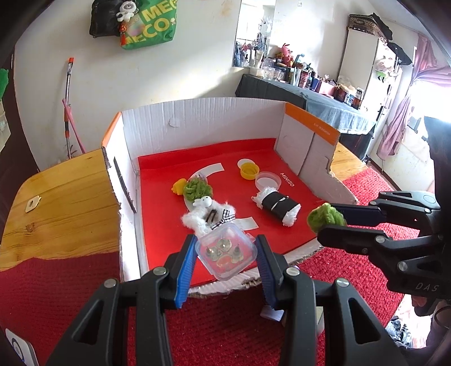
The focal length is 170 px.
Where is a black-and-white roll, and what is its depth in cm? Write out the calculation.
Pixel: (278, 207)
Edge pixels: (261, 191), (296, 218)
Apparent span = √((296 − 261)² + (218 − 191)²) = 44 px
Actual span ≈ 5.7 cm
Depth = focal length × actual span ÷ apparent span = 170 × 5.7 ÷ 44 = 22.0 cm
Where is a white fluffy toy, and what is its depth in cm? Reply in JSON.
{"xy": [207, 215], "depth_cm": 19.8}
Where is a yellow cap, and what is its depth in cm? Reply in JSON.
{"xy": [249, 170], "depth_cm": 27.7}
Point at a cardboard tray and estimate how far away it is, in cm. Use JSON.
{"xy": [197, 115], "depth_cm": 24.3}
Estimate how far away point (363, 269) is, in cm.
17.0
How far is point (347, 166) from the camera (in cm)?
36.4
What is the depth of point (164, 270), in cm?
7.7
